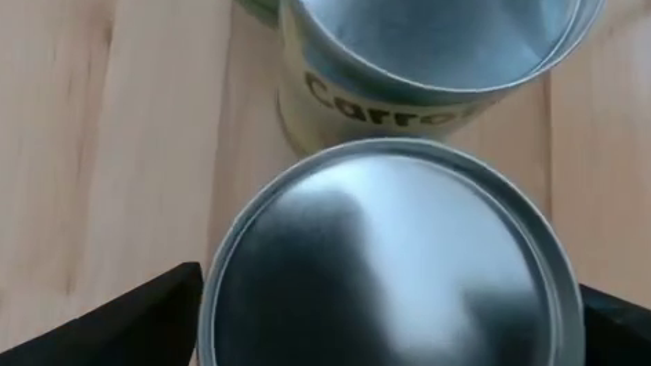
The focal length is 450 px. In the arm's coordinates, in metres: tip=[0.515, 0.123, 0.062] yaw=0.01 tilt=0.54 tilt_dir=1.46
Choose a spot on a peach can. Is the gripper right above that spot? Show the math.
Peach can: at (389, 323)
Going straight down, the gripper lands at: (361, 278)
Gap right in the image ≈ -0.001 m
Gap up in the image ≈ -0.008 m
Image right, in the arm's axes = (cos(yaw), sin(yaw)) = (cos(0.01), sin(0.01)) = (1.000, 0.010)
Image up, in the arm's axes = (-sin(yaw), cos(yaw)) = (-0.010, 1.000)
Move = gap right × image right + gap up × image up = -0.001 × (1.000, 0.010) + (-0.008) × (-0.010, 1.000) = (-0.001, -0.008) m
Target = tip + move = (0.515, 0.123) + (-0.001, -0.008) = (0.514, 0.115) m
Distance to move = √((-0.001)² + (-0.008)²) = 0.008 m
Lined up (within 0.02 m)? 0.008 < 0.02, so yes
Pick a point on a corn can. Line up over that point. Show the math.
Corn can: at (432, 33)
Going straight down, the gripper lands at: (361, 278)
Gap right in the image ≈ 0.009 m
Gap up in the image ≈ 0.047 m
Image right, in the arm's axes = (cos(yaw), sin(yaw)) = (cos(0.01), sin(0.01)) = (1.000, 0.010)
Image up, in the arm's axes = (-sin(yaw), cos(yaw)) = (-0.010, 1.000)
Move = gap right × image right + gap up × image up = 0.009 × (1.000, 0.010) + 0.047 × (-0.010, 1.000) = (0.009, 0.047) m
Target = tip + move = (0.515, 0.123) + (0.009, 0.047) = (0.524, 0.170) m
Distance to move = √(0.009² + 0.047²) = 0.048 m
Lined up before moving (within 0.02 m)? 0.048 ≥ 0.02, so no
